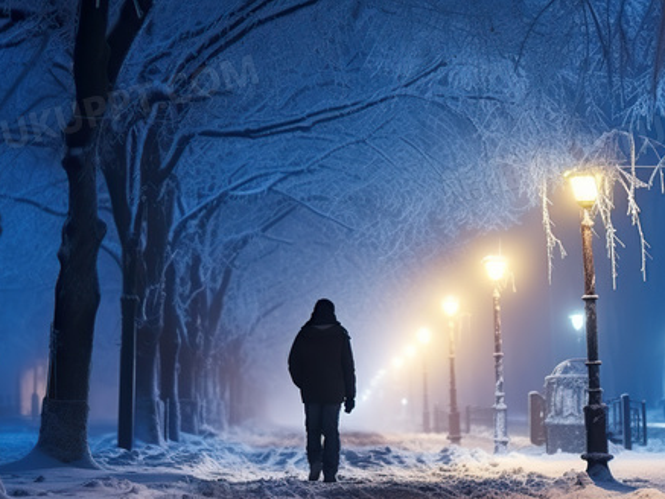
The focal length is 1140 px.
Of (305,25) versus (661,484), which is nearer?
(661,484)

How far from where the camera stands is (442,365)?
256ft

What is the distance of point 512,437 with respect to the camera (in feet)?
112

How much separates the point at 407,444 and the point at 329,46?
15.1 m

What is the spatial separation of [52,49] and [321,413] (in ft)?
26.7

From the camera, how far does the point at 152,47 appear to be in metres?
18.6

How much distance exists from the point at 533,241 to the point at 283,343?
14.4 m

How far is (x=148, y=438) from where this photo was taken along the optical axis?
76.0 feet

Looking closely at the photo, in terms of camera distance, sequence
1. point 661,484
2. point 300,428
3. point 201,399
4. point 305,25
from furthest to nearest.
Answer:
1. point 300,428
2. point 201,399
3. point 305,25
4. point 661,484

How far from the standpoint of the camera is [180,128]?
2088 centimetres

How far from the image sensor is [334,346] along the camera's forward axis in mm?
14178

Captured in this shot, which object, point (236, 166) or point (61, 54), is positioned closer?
point (61, 54)

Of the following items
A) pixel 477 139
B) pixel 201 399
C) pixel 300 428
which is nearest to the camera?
pixel 477 139

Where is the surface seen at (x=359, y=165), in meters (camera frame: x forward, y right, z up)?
(26.32, 0.63, 1.95)

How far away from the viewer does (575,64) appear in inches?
666

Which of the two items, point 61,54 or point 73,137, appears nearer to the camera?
point 73,137

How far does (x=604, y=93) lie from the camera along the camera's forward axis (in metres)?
16.1

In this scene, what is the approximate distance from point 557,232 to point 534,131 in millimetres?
36182

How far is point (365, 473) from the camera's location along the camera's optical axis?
17643 mm

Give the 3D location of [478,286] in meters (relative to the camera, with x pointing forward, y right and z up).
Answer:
(64.49, 8.26, -2.11)

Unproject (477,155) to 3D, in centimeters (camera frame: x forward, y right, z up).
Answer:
(2286, 289, 187)

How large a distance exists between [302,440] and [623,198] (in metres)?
22.1

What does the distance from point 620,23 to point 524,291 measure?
173 ft
